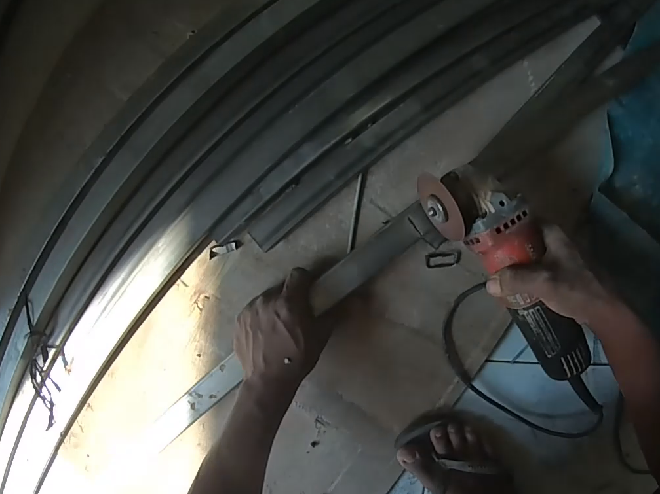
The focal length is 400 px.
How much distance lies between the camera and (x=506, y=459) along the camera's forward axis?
435 millimetres

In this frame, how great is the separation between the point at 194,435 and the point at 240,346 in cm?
18.0

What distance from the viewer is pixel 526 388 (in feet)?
1.477

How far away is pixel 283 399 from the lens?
0.382 meters

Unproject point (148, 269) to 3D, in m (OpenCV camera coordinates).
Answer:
(-0.217, 0.022, 0.440)

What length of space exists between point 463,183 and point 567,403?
35.1 cm

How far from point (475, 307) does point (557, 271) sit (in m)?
0.143

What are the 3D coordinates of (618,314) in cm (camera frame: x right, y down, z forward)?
(25.3, 6.0, 28.7)

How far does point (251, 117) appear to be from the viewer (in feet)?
1.401

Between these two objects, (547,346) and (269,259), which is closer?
(547,346)

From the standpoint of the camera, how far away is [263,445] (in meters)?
0.358

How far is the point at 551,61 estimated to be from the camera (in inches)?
16.50

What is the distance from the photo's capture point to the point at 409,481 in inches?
18.51

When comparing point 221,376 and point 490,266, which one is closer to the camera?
point 490,266

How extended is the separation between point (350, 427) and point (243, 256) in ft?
0.786

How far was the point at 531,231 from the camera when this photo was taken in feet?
1.105

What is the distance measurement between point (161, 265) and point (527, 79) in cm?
48.8

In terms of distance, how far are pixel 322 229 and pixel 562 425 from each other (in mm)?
411

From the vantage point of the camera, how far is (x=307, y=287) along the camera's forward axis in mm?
418

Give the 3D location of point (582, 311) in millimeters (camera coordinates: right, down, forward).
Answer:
(219, 57, 301)
